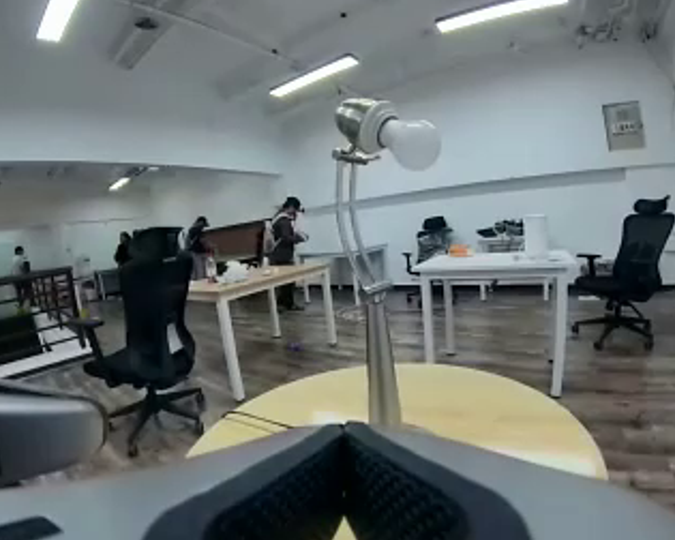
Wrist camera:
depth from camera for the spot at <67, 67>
2.65 m.

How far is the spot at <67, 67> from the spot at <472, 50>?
4.87 m.

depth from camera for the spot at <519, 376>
1.85 m.

